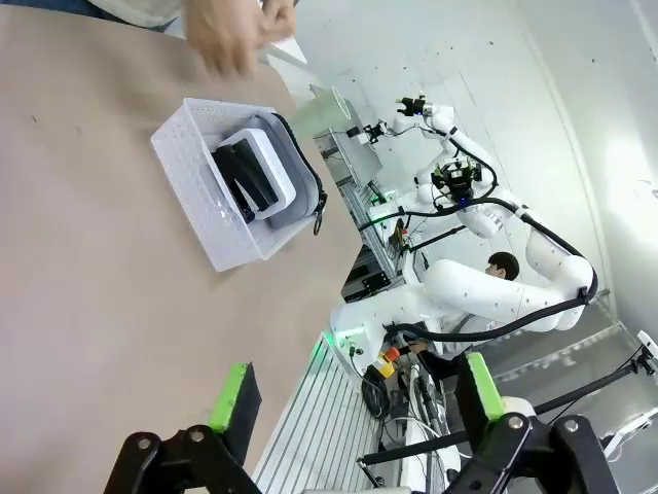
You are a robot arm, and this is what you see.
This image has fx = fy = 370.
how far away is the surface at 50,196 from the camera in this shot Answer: Roughly 26.2 cm
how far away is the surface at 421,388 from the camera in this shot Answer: Roughly 118.2 cm
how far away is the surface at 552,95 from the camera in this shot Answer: Roughly 248.5 cm
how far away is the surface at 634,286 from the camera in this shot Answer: Roughly 247.9 cm
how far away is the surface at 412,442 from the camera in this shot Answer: Roughly 92.7 cm
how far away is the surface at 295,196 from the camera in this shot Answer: Roughly 57.6 cm
